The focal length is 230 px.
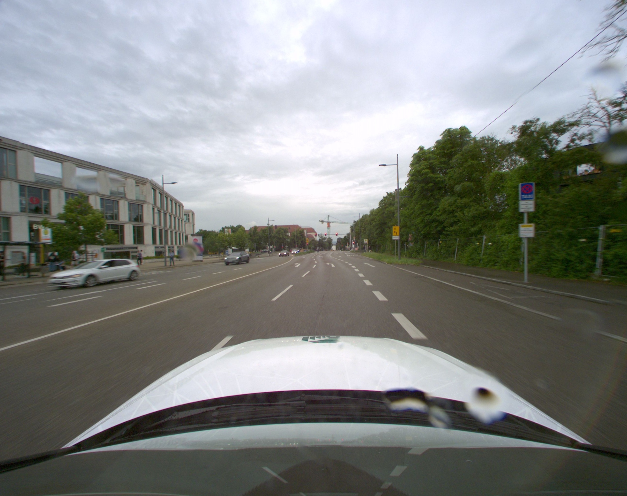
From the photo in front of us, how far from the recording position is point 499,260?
45.7 ft

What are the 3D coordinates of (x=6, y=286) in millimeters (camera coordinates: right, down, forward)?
(-17477, 2197, 13178)

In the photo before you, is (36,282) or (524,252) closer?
(524,252)

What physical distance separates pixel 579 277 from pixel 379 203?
42.6 m

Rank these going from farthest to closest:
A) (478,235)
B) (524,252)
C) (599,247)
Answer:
(478,235)
(524,252)
(599,247)

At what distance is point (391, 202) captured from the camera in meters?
49.3

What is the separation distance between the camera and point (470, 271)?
526 inches

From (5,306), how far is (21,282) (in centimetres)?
1012

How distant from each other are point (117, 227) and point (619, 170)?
179 ft

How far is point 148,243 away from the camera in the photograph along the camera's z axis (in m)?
44.3

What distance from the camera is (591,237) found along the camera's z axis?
386 inches

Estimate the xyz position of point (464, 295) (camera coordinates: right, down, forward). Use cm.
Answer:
(477, 158, 764)

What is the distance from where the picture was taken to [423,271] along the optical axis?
14.9 m

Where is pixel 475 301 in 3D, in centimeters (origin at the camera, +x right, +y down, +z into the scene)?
(455, 155, 678)

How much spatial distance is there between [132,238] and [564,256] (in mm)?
53395

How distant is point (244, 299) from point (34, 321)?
4724 mm

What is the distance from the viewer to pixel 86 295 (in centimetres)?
938

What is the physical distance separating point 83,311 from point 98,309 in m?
0.31

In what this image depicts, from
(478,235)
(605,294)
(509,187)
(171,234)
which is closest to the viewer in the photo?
(605,294)

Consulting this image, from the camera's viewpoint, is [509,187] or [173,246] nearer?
[509,187]

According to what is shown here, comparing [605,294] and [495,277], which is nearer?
[605,294]

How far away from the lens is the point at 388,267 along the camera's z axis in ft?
62.4

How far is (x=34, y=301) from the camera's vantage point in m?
8.77
